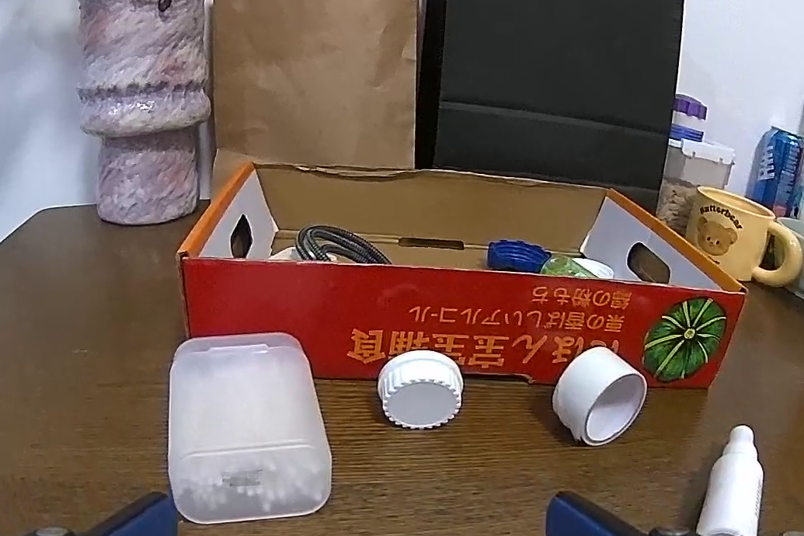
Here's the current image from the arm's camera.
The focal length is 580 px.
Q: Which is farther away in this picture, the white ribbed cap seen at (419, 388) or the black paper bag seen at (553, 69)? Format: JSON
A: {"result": "black paper bag"}
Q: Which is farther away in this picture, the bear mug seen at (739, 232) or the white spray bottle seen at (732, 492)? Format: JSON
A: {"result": "bear mug"}
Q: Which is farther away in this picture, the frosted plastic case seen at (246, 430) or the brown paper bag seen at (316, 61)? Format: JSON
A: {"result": "brown paper bag"}
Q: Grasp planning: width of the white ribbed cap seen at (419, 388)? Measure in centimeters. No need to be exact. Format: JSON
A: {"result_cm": 4}
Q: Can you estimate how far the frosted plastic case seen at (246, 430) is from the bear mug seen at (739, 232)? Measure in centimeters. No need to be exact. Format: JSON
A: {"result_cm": 53}
